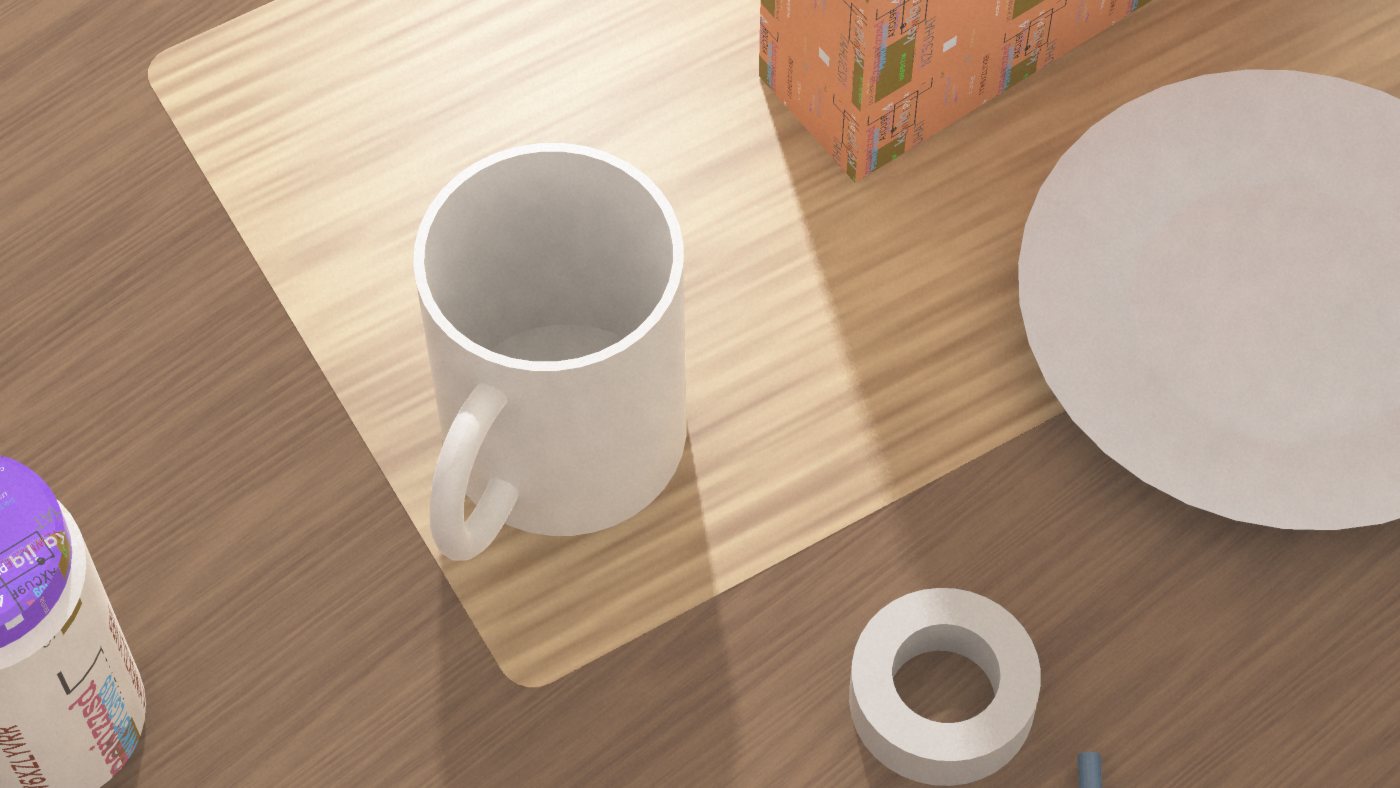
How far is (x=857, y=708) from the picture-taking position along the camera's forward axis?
0.858m

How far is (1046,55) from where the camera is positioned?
38.71 inches

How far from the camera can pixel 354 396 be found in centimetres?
92.7

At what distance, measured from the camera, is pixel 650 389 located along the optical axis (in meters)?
0.848

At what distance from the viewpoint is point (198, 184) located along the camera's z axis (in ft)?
3.176

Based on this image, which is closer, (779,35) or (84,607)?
(84,607)

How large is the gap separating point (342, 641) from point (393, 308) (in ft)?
0.390

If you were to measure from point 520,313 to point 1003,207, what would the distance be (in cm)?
16.6

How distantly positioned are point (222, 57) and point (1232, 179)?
34.4 cm

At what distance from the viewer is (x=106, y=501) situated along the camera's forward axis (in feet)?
2.983

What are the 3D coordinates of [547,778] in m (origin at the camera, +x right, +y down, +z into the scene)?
(-0.045, 0.114, 0.863)

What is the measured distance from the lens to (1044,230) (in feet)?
3.079

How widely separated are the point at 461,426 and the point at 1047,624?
0.642 ft

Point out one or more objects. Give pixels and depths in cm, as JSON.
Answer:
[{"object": "mug", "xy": [551, 295], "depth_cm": 91.9}, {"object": "plate", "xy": [1231, 294], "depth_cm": 94.0}]

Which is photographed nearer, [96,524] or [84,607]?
[84,607]

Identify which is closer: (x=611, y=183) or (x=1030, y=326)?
(x=611, y=183)

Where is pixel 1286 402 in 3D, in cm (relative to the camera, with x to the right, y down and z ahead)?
(18.6, 0.3, 92.0)

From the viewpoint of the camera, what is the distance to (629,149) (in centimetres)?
97.4
